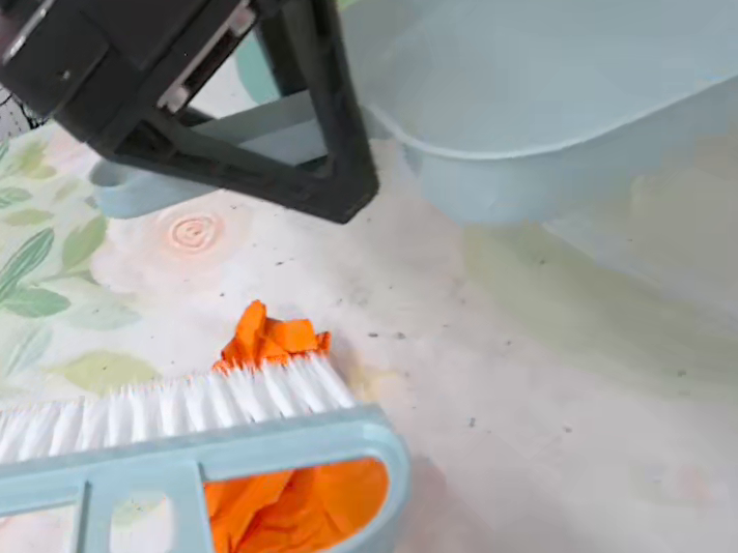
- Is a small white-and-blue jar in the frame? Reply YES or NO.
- NO
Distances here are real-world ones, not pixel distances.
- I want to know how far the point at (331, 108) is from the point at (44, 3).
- About 3.2 inches.
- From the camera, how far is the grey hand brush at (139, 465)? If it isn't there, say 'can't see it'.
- It's about 4.5 inches away.
